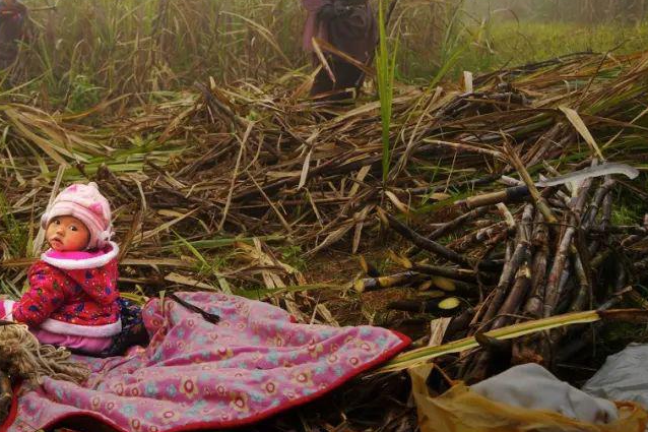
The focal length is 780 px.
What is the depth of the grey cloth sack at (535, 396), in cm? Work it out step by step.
Endpoints: (471, 385), (617, 416)
Physical size ≈ 27.3 cm
Size in pixels = √((617 - 471)² + (416 - 385)²) = 149 px
Depth = focal length × physical size / size in pixels = 780 × 27.3 / 149 = 142.9 cm
